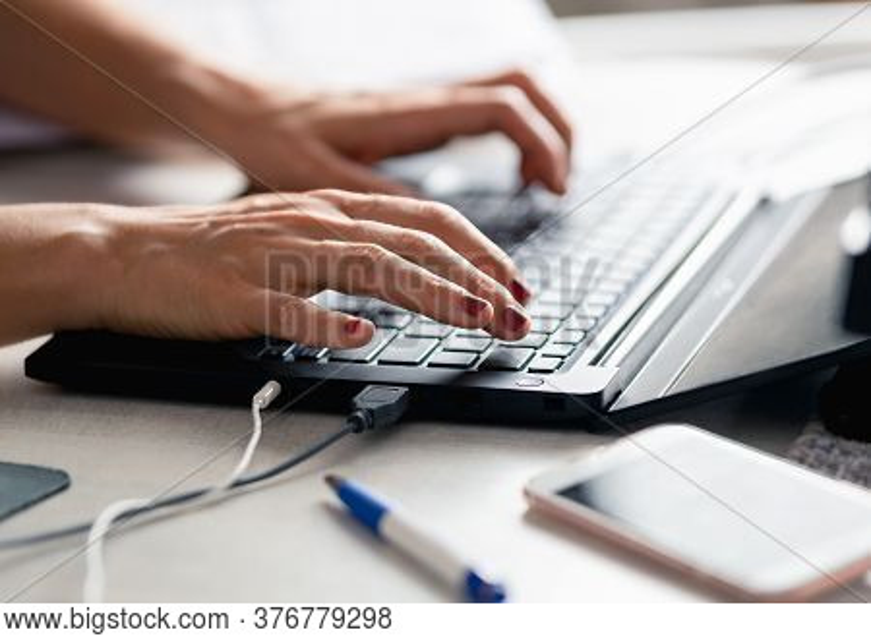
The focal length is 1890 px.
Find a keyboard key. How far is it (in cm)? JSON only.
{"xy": [364, 350], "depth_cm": 84.0}
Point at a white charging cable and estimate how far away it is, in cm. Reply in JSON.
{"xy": [140, 503], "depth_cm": 74.2}
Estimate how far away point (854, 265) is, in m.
0.867
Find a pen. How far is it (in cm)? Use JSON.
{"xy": [415, 542], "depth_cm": 70.0}
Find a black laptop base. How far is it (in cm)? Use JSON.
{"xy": [310, 379], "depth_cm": 82.0}
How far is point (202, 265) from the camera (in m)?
0.873
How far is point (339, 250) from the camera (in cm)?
84.9
